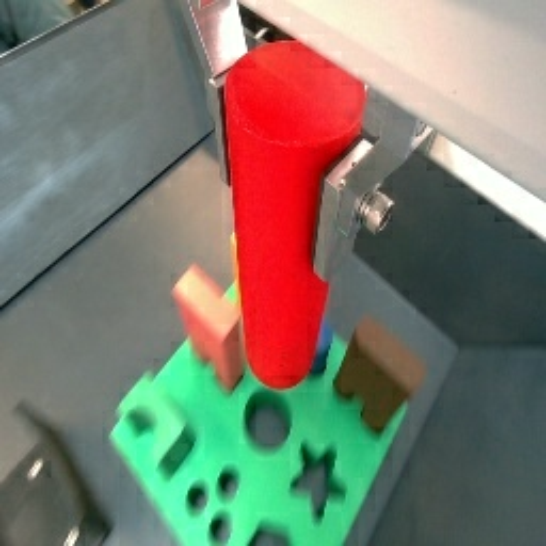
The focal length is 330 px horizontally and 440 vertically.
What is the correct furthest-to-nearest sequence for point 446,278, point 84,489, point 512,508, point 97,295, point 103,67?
point 103,67, point 97,295, point 446,278, point 84,489, point 512,508

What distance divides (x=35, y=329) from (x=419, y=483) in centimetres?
50.4

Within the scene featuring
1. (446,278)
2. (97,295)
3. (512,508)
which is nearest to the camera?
(512,508)

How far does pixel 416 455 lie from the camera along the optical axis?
38.3 centimetres

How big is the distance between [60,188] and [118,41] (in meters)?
0.20

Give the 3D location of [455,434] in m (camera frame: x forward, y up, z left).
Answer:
(0.371, -0.136, -0.212)

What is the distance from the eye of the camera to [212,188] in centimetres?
56.6

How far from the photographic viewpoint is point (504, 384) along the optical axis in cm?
37.4

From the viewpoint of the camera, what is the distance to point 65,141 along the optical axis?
498mm

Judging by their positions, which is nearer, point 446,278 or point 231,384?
point 231,384

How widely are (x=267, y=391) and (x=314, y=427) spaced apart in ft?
0.19

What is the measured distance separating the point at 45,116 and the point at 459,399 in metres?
0.63

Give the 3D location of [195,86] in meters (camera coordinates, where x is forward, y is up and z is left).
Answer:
(0.610, 0.258, 0.132)

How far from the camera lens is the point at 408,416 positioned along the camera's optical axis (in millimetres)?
412

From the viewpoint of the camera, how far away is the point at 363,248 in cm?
50.3

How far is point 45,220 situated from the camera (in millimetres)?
485

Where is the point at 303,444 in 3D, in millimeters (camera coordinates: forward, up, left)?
(352, -137, -39)

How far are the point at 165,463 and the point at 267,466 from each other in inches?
3.99

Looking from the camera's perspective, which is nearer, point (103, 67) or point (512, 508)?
point (512, 508)

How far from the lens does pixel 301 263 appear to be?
141 mm

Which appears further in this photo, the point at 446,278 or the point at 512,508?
the point at 446,278

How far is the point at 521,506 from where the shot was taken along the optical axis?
0.948ft

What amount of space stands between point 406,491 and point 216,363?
9.15 inches
